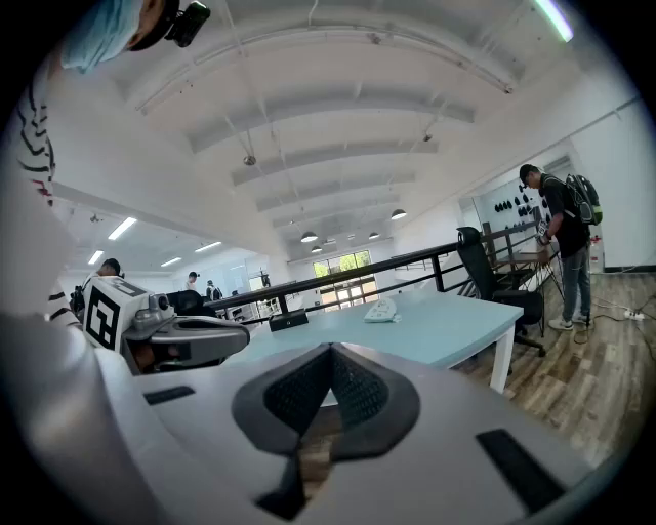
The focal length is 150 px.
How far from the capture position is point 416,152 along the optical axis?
11.341 feet

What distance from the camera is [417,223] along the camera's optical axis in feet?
18.220

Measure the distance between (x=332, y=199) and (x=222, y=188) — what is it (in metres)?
3.454

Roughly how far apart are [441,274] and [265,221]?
219.55 inches

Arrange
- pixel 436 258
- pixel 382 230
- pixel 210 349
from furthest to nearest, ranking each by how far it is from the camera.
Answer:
pixel 382 230
pixel 436 258
pixel 210 349

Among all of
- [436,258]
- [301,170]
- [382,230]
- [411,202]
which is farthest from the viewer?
[382,230]

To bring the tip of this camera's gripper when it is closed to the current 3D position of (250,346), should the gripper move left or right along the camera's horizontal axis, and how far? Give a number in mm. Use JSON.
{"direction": "left", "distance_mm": 421}

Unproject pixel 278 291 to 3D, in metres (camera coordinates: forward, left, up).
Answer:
(1.208, 0.417, -0.223)

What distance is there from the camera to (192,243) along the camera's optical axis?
13.879 ft

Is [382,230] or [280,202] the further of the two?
[382,230]

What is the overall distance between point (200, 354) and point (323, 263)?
6.429m

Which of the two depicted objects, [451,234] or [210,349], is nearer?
[210,349]

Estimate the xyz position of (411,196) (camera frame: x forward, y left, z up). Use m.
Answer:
(5.385, -3.204, 2.666)

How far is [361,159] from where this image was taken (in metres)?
3.693

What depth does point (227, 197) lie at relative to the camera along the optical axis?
346.5 cm

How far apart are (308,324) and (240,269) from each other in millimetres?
5475

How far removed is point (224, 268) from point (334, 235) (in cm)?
462.8

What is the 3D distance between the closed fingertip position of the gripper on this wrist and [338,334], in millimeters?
638

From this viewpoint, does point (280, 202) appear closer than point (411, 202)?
Yes

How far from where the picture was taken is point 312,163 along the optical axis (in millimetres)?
3420

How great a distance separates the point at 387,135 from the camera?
2982 millimetres

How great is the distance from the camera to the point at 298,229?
251.20 inches

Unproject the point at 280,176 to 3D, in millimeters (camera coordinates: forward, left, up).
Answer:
(3710, 1319, 2333)

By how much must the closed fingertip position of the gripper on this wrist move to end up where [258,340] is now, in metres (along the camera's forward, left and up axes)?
(0.678, 0.397, -0.384)

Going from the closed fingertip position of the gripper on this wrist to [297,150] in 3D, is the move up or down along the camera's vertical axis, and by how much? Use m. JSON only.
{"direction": "up", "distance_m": 2.699}

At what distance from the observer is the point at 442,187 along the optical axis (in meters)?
3.855

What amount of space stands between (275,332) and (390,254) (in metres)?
6.941
